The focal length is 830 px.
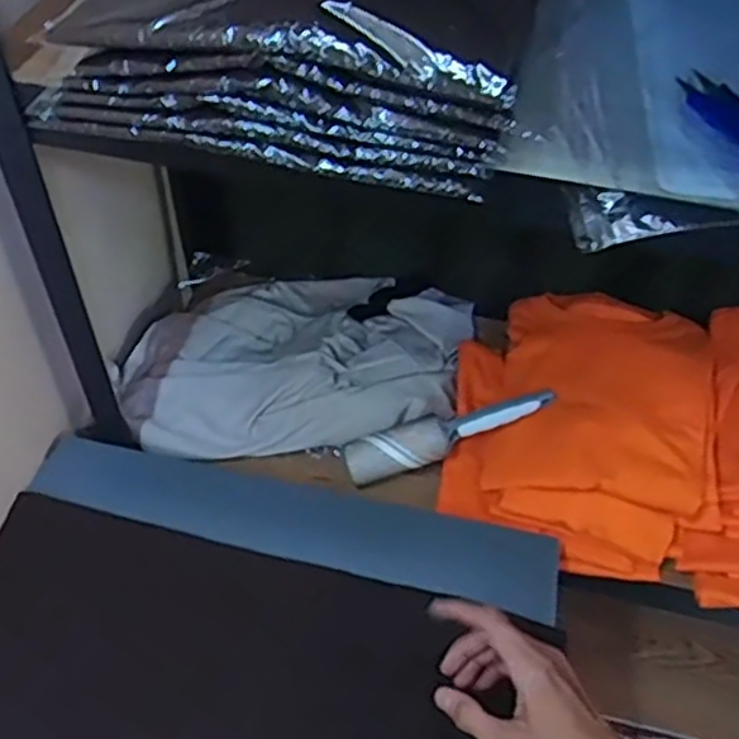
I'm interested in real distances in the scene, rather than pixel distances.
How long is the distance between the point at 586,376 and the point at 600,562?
0.184m

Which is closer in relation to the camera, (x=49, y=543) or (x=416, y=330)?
(x=49, y=543)

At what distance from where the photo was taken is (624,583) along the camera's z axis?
81.9 centimetres

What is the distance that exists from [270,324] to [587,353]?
37.1cm

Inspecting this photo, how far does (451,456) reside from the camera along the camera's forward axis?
0.877 meters

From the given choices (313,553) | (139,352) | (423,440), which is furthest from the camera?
(139,352)

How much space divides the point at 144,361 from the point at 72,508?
22.4cm

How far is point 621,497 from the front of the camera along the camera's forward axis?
0.801 meters

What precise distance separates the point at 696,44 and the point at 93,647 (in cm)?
73.9

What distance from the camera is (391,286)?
1051 mm

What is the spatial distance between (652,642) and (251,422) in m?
0.655

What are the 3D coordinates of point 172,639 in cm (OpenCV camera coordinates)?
(-19.3, 26.4, 81.6)

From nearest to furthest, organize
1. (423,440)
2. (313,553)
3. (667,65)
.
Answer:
(667,65) < (313,553) < (423,440)

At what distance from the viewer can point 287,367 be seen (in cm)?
91.8

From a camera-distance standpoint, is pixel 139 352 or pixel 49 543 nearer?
pixel 49 543

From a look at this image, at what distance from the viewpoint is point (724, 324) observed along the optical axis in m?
0.919

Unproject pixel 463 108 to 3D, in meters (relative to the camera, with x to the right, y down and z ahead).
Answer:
(0.048, -0.134, 0.424)

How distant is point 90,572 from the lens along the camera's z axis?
0.798m

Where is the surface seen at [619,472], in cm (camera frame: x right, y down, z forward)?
(23.0, 9.4, 78.4)

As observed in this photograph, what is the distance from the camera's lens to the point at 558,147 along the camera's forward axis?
0.472 metres

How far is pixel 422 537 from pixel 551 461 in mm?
148

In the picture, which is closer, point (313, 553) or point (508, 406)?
point (313, 553)

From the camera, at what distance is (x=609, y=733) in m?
0.569
